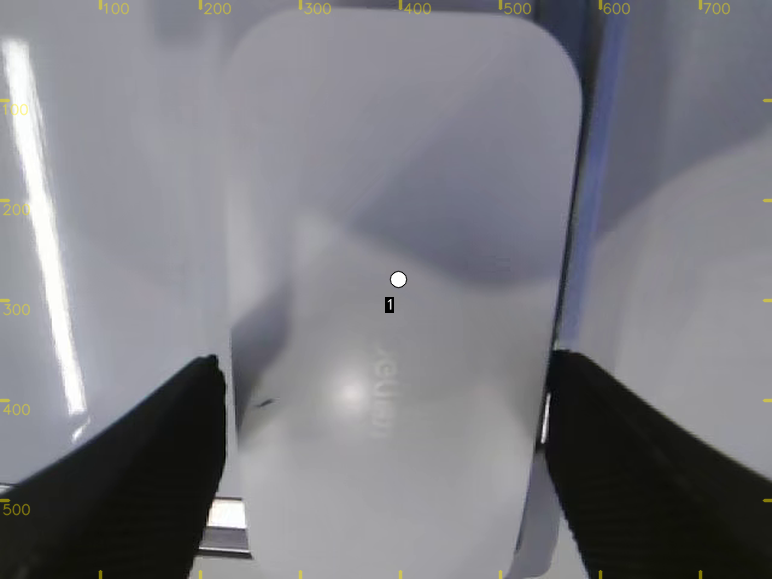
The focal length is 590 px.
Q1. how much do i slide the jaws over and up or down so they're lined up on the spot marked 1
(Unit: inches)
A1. Right 0.1 inches / up 1.0 inches

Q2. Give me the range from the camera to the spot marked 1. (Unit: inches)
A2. Around 4.3 inches

